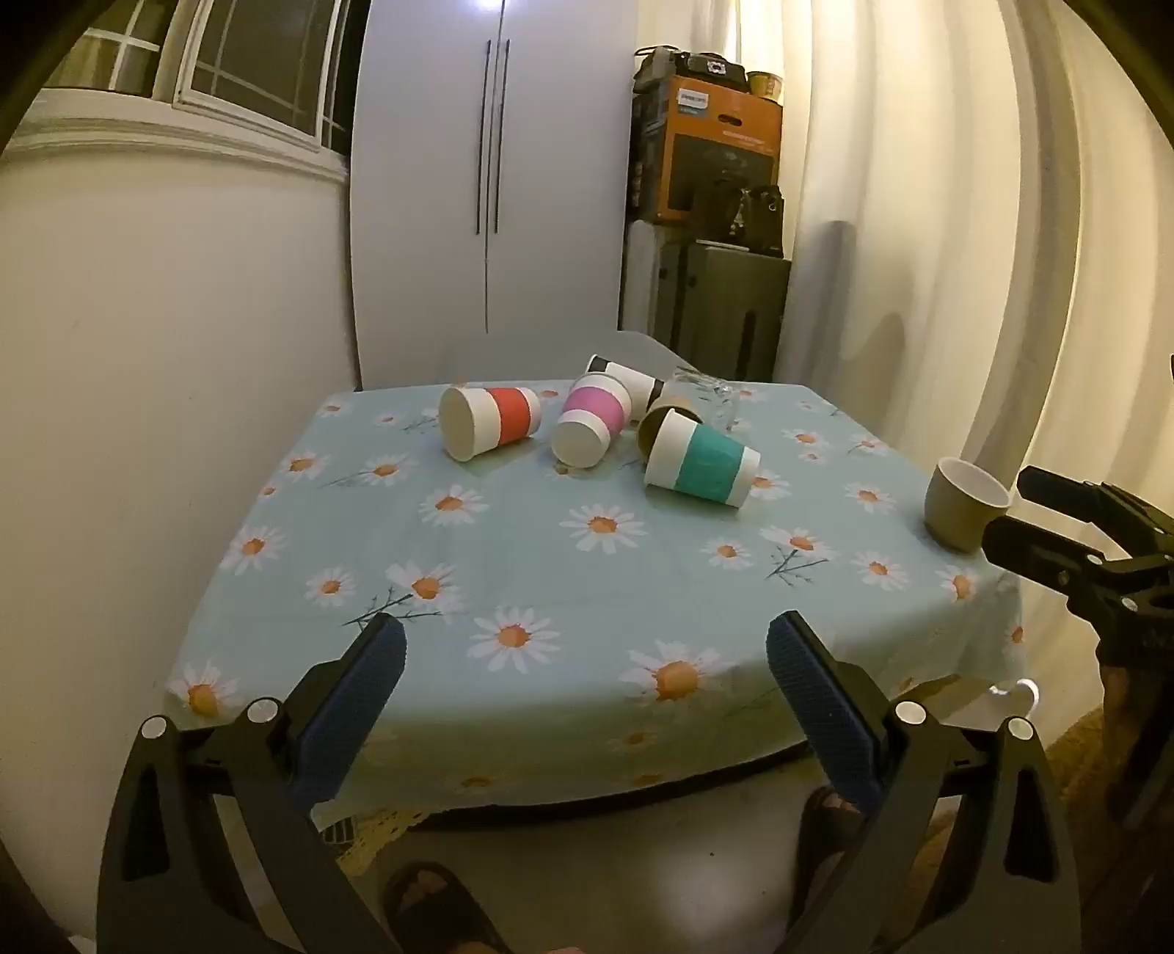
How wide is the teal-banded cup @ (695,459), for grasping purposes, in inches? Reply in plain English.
To grasp the teal-banded cup @ (695,459), the gripper must open about 2.4 in.
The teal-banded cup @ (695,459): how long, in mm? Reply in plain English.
Lengthwise, the teal-banded cup @ (695,459) comes in at around 92 mm.
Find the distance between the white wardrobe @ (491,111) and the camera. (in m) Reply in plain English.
The white wardrobe @ (491,111) is at a depth of 1.122 m.
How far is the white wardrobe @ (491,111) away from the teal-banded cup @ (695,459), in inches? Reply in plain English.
The direct distance between the white wardrobe @ (491,111) and the teal-banded cup @ (695,459) works out to 60.8 in.
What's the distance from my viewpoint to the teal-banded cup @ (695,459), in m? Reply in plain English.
Along the camera's viewing axis, the teal-banded cup @ (695,459) is 0.378 m out.
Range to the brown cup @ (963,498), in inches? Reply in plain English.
Relative to the camera, the brown cup @ (963,498) sits at a depth of 12.9 in.
